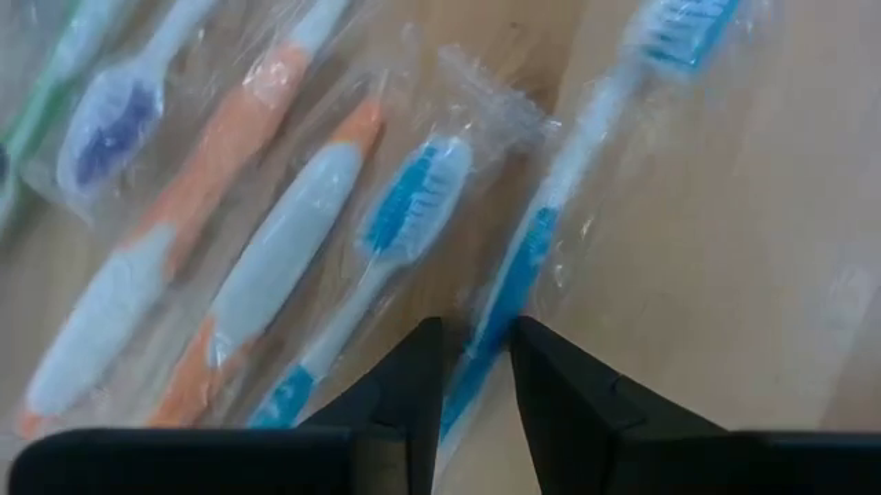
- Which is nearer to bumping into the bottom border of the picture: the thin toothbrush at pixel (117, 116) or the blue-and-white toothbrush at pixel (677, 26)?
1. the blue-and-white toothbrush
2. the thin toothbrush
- 2. the thin toothbrush
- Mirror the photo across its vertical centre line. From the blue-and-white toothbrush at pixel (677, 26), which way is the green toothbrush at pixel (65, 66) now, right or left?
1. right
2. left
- 1. right
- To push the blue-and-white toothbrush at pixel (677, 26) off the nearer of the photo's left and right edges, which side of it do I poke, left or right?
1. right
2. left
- 2. left
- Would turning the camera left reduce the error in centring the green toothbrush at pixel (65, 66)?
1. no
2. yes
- 2. yes
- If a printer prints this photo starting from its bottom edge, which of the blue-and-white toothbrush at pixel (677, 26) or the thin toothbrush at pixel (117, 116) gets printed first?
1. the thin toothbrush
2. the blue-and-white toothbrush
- 1. the thin toothbrush
